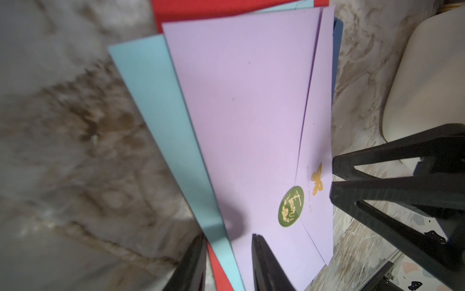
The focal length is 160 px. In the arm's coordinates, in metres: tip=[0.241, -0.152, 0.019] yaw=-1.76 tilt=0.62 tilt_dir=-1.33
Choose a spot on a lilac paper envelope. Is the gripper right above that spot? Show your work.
Lilac paper envelope: pixel (243, 60)
Spot straight below the gripper: (225, 237)
Error right in the image ≈ 0.008 m
Error up in the image ≈ 0.093 m
Image right, in the arm's axes = (cos(yaw), sin(yaw)) = (cos(-1.76), sin(-1.76)) = (-0.188, -0.982)
Image up, in the arm's axes = (-sin(yaw), cos(yaw)) = (0.982, -0.188)
Move = error right × image right + error up × image up = 0.008 × (-0.188, -0.982) + 0.093 × (0.982, -0.188) = (0.090, -0.025) m
Target = tip + move = (0.241, -0.152) + (0.090, -0.025) = (0.331, -0.177) m
Distance to move = √(0.090² + (-0.025)²) = 0.093 m
Lined up (within 0.02 m)? 0.093 ≥ 0.02, so no
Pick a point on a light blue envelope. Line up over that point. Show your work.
Light blue envelope: pixel (141, 57)
Spot straight below the gripper: (225, 237)
Error right in the image ≈ -0.036 m
Error up in the image ≈ 0.090 m
Image right, in the arm's axes = (cos(yaw), sin(yaw)) = (cos(-1.76), sin(-1.76)) = (-0.188, -0.982)
Image up, in the arm's axes = (-sin(yaw), cos(yaw)) = (0.982, -0.188)
Move = error right × image right + error up × image up = -0.036 × (-0.188, -0.982) + 0.090 × (0.982, -0.188) = (0.095, 0.018) m
Target = tip + move = (0.241, -0.152) + (0.095, 0.018) = (0.336, -0.134) m
Distance to move = √(0.095² + 0.018²) = 0.097 m
Lined up before the move (within 0.02 m)? 0.097 ≥ 0.02, so no
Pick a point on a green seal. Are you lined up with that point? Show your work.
Green seal: pixel (291, 206)
Spot straight below the gripper: (225, 237)
Error right in the image ≈ 0.058 m
Error up in the image ≈ 0.002 m
Image right, in the arm's axes = (cos(yaw), sin(yaw)) = (cos(-1.76), sin(-1.76)) = (-0.188, -0.982)
Image up, in the arm's axes = (-sin(yaw), cos(yaw)) = (0.982, -0.188)
Move = error right × image right + error up × image up = 0.058 × (-0.188, -0.982) + 0.002 × (0.982, -0.188) = (-0.009, -0.057) m
Target = tip + move = (0.241, -0.152) + (-0.009, -0.057) = (0.232, -0.209) m
Distance to move = √((-0.009)² + (-0.057)²) = 0.058 m
Lined up (within 0.02 m)? 0.058 ≥ 0.02, so no
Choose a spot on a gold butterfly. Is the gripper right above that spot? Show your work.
Gold butterfly: pixel (317, 175)
Spot straight below the gripper: (225, 237)
Error right in the image ≈ 0.090 m
Error up in the image ≈ 0.019 m
Image right, in the arm's axes = (cos(yaw), sin(yaw)) = (cos(-1.76), sin(-1.76)) = (-0.188, -0.982)
Image up, in the arm's axes = (-sin(yaw), cos(yaw)) = (0.982, -0.188)
Move = error right × image right + error up × image up = 0.090 × (-0.188, -0.982) + 0.019 × (0.982, -0.188) = (0.002, -0.092) m
Target = tip + move = (0.241, -0.152) + (0.002, -0.092) = (0.243, -0.244) m
Distance to move = √(0.002² + (-0.092)²) = 0.092 m
Lined up (within 0.02 m)? 0.092 ≥ 0.02, so no
